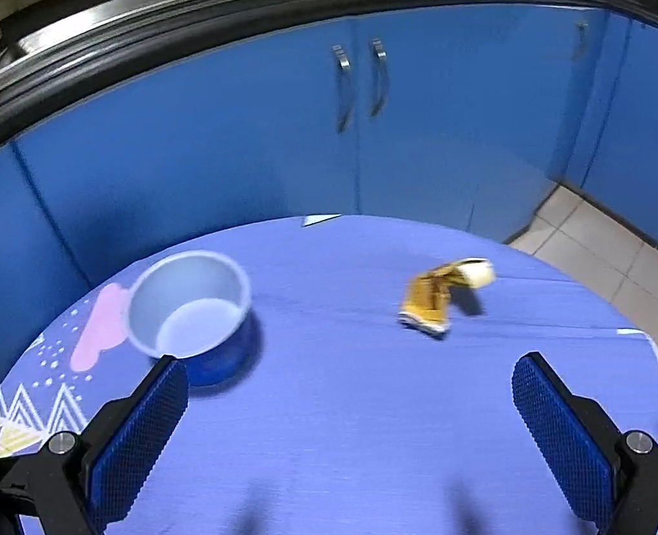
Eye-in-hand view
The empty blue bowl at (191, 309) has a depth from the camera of 28 cm.
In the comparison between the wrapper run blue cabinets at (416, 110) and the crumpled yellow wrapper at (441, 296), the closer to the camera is the crumpled yellow wrapper.
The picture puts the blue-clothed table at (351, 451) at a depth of 22 cm.
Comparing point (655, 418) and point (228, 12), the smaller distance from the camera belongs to point (655, 418).
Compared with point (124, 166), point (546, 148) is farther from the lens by 62 cm.
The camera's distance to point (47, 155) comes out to 27 cm.
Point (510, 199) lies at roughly 98 cm from the camera.
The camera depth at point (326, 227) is 36 cm.
